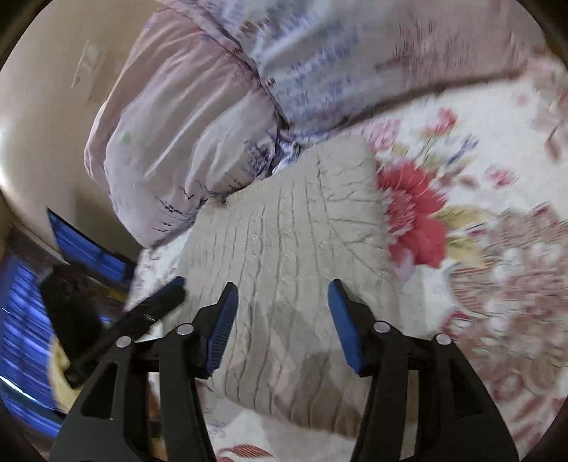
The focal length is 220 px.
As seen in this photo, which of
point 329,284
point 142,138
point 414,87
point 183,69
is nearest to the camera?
point 329,284

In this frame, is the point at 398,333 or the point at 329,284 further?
the point at 329,284

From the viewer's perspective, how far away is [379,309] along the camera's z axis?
0.296ft

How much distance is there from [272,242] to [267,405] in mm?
110

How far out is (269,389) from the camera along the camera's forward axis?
0.098 meters

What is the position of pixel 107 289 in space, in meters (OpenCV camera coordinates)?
(-1.958, 0.644, 1.782)

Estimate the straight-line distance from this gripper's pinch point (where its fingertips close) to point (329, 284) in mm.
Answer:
33

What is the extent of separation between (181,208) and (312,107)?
0.274m

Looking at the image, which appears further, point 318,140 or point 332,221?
point 318,140

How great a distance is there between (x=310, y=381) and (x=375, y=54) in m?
0.284

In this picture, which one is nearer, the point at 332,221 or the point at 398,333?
the point at 398,333

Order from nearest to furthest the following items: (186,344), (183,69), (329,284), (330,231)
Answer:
(186,344), (329,284), (330,231), (183,69)

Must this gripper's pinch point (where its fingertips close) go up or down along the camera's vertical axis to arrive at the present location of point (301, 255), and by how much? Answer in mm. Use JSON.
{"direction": "up", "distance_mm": 21}

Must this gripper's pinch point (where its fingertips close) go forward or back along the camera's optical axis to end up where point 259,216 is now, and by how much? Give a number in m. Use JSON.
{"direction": "forward", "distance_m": 0.061}

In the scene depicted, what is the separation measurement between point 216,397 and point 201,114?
0.335 meters

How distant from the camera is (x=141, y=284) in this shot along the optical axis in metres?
0.479

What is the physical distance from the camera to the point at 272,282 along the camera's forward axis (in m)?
0.139

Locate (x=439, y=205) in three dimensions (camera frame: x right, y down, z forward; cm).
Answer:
(11.6, -1.9, 13.1)

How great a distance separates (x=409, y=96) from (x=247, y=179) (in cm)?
25.2

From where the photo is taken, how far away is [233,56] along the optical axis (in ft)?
0.729

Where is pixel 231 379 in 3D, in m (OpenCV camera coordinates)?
(-0.033, 0.096, 0.114)

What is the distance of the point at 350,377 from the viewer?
79mm

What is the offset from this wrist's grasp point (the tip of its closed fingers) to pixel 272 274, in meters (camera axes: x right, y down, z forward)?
(-0.008, -0.008, 0.014)

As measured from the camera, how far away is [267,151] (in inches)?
11.14

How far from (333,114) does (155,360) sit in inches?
11.04

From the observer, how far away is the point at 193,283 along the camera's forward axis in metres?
0.190

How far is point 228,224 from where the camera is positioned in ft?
0.722
